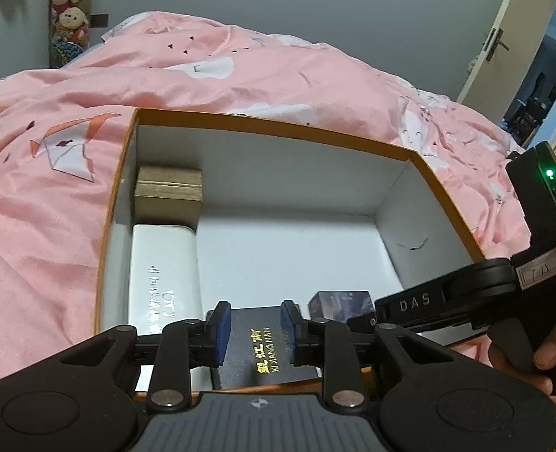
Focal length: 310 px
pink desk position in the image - Not in the image.
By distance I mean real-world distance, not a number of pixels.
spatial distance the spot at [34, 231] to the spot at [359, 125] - 431 mm.
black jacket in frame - NO.
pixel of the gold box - [169, 197]
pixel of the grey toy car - Not in frame.
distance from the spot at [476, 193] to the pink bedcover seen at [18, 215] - 613 mm.
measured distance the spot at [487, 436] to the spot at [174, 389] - 70 mm.
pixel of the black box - [264, 349]
